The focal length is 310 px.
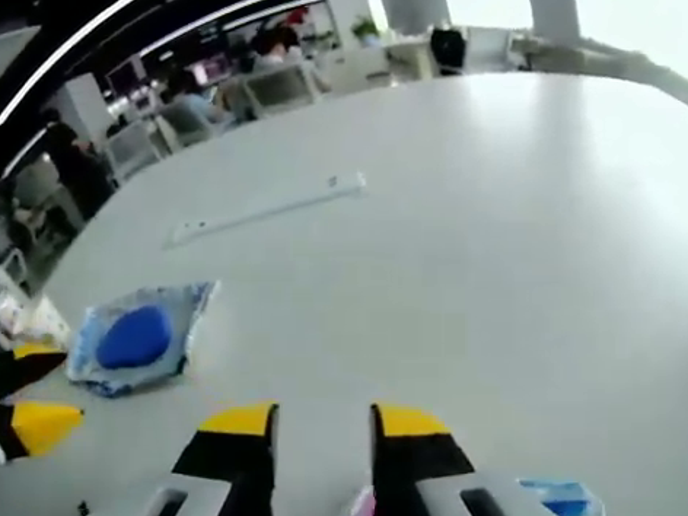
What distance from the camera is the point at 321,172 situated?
44.2 centimetres

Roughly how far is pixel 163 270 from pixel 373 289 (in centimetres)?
27.8

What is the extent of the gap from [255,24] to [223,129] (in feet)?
12.810

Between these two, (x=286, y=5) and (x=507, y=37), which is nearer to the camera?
(x=507, y=37)

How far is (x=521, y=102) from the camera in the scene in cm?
54.1

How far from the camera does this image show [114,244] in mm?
476

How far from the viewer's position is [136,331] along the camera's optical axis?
0.849 feet

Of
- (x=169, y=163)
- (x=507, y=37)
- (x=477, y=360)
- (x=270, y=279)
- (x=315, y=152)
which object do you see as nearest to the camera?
(x=477, y=360)

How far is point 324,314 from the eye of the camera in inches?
9.72

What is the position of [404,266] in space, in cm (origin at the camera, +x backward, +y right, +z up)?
(-26.7, 5.3, -0.7)

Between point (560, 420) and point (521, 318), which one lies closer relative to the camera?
point (560, 420)

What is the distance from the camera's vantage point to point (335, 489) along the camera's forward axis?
0.143 metres

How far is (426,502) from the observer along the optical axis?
53 mm

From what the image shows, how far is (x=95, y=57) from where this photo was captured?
3181 millimetres

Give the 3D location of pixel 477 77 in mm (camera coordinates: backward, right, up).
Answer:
(-760, 415, 547)

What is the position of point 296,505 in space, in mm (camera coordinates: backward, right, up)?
(-137, -25, -146)

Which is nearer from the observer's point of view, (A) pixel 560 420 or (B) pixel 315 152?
(A) pixel 560 420

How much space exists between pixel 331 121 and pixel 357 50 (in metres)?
2.706

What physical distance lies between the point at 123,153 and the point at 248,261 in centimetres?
275.5

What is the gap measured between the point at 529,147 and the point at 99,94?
6.410 meters

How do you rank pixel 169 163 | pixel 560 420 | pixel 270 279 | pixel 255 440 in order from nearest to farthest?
pixel 255 440 → pixel 560 420 → pixel 270 279 → pixel 169 163

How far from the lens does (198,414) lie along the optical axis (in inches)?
7.67

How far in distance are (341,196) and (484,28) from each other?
2136 millimetres
